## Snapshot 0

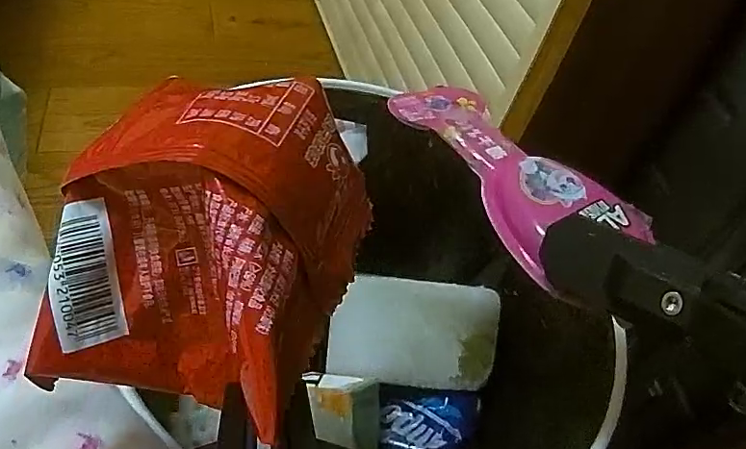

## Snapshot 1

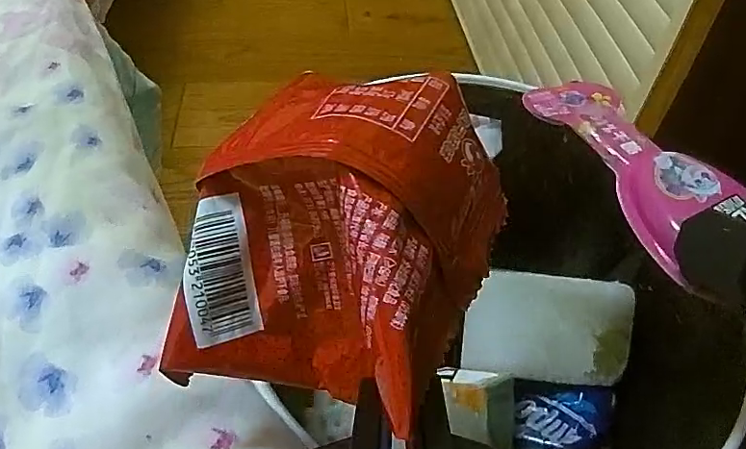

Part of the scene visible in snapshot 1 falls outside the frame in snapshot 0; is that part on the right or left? Left
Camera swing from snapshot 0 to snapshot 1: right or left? Left
